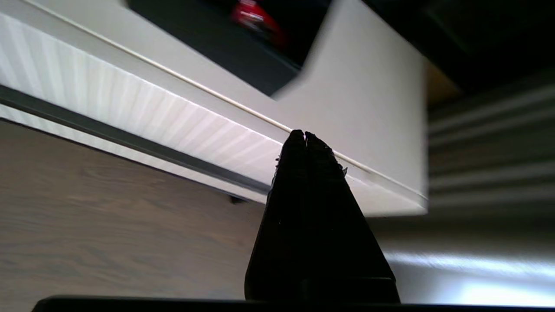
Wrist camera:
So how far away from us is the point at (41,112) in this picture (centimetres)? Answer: Approx. 32.1 centimetres
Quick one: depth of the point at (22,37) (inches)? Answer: Approx. 8.5 inches
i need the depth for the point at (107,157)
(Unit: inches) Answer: Approx. 21.8 inches
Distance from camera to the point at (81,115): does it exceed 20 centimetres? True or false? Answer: True
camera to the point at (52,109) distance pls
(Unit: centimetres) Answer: Approx. 32.1 centimetres
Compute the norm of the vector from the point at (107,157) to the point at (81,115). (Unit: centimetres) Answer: Approx. 25.2 centimetres
